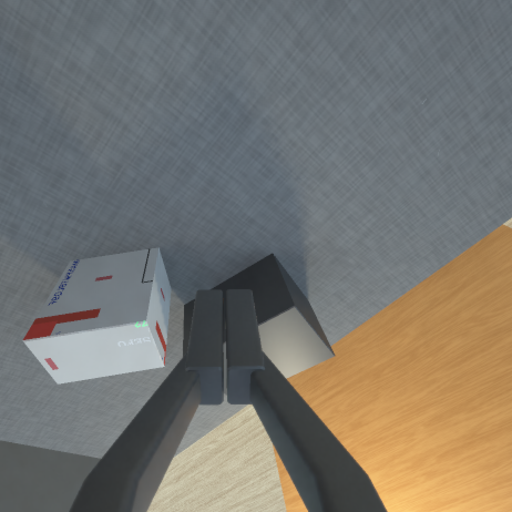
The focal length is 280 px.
What distance along the pointing axis separates the jaws from the box at column 104, row 318?
A. 7.0cm B. 2.5cm C. 11.6cm D. 4.2cm
Answer:
A
wrist camera: gripper needs up or down to point at pixel column 204, row 4?
A. up B. down
Answer:
A
Shift needed to aim at the box at column 104, row 318, excluding any forward motion?
A. 8.3cm to the left, 6.4cm down B. 8.3cm to the left, 6.4cm up C. 8.3cm to the right, 6.4cm up D. 8.3cm to the right, 6.4cm down
Answer:
A
